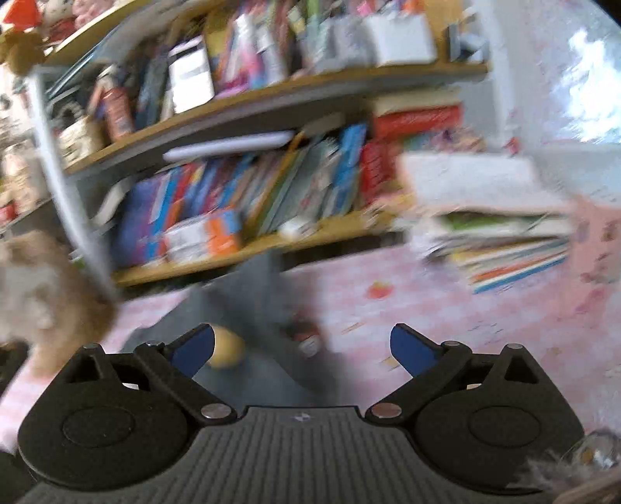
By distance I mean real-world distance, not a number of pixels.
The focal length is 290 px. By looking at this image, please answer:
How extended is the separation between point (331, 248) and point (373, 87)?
344 millimetres

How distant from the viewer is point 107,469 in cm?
3.2

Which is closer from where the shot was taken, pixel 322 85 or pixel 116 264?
pixel 322 85

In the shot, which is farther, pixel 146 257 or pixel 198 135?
pixel 146 257

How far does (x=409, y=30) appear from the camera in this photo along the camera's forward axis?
0.356 metres

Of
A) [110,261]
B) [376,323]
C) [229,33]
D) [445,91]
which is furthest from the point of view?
[110,261]

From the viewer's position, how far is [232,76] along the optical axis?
463 mm

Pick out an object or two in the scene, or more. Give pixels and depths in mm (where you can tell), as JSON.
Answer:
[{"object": "tan plush toy", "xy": [42, 287]}, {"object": "pink cloth", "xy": [446, 321], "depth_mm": 330}, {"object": "wooden bookshelf", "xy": [265, 87], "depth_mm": 422}]

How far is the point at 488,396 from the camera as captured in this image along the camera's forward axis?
2.12 inches

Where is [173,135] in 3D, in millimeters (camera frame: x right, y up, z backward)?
(-280, 269, -548)

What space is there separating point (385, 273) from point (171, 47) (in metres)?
0.602

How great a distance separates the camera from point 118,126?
446 millimetres

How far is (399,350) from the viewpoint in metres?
0.123

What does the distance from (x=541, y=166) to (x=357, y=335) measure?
0.761 meters

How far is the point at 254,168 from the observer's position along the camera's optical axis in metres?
0.557

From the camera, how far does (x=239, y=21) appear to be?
1.292 feet

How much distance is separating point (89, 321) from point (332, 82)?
66.6cm

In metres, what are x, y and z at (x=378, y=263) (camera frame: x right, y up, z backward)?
(0.132, -0.009, -0.487)
